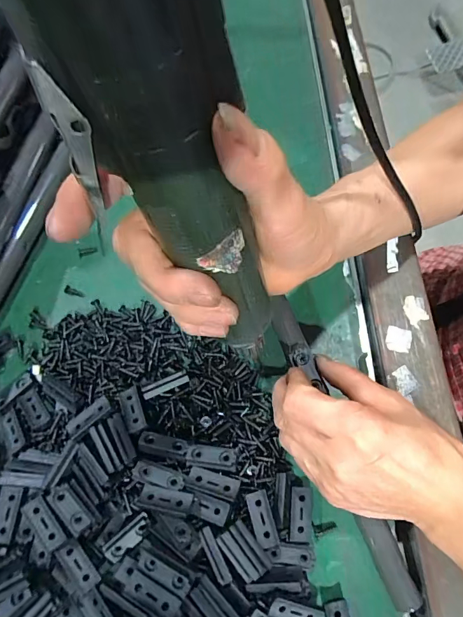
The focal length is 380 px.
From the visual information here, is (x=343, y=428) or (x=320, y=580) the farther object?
(x=320, y=580)

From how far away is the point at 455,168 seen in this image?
0.893ft

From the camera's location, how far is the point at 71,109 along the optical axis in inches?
4.75

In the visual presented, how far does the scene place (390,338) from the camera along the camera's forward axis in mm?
282

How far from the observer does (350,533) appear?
0.234 meters

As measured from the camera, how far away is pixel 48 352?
1.074ft

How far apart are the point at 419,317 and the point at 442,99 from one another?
1.786 metres

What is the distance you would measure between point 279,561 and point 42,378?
0.225m

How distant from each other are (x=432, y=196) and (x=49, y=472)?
331mm

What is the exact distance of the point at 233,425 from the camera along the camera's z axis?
269 millimetres

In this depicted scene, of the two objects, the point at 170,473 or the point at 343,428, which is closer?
the point at 343,428

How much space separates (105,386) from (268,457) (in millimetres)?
137

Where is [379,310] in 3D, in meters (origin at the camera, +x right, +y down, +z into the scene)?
(0.118, 0.003, 0.294)

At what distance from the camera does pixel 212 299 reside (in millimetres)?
170

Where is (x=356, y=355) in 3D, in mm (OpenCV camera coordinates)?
(98, 38, 287)

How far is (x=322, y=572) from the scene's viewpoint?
0.228 metres

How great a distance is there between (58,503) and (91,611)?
0.231 feet

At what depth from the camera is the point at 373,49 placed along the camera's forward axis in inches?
68.00

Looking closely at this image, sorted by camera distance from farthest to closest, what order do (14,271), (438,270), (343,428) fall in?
1. (438,270)
2. (14,271)
3. (343,428)

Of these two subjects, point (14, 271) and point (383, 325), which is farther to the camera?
point (14, 271)

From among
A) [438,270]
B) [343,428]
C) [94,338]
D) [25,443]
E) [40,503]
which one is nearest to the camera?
[343,428]

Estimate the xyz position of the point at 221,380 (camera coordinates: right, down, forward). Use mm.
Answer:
(-7, 57, 290)

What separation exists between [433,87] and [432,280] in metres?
1.564
